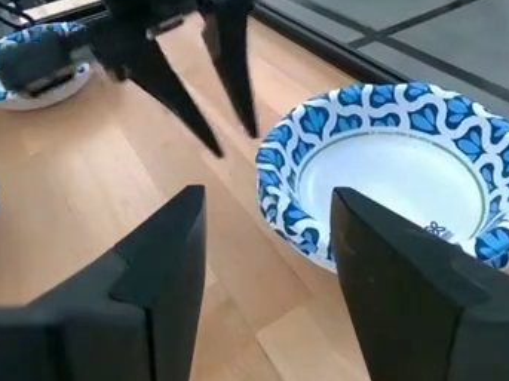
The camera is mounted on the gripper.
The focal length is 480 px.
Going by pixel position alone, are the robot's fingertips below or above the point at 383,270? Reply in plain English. In the image, the robot's fingertips are above the point at 383,270.
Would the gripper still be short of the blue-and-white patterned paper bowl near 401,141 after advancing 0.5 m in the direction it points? No.
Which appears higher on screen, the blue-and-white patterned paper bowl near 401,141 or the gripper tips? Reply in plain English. The blue-and-white patterned paper bowl near 401,141 is higher in the image.
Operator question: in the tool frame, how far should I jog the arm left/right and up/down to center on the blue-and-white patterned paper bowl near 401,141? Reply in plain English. The alignment correction needed for the blue-and-white patterned paper bowl near 401,141 in the gripper's frame is 0.127 m right and 0.090 m down.
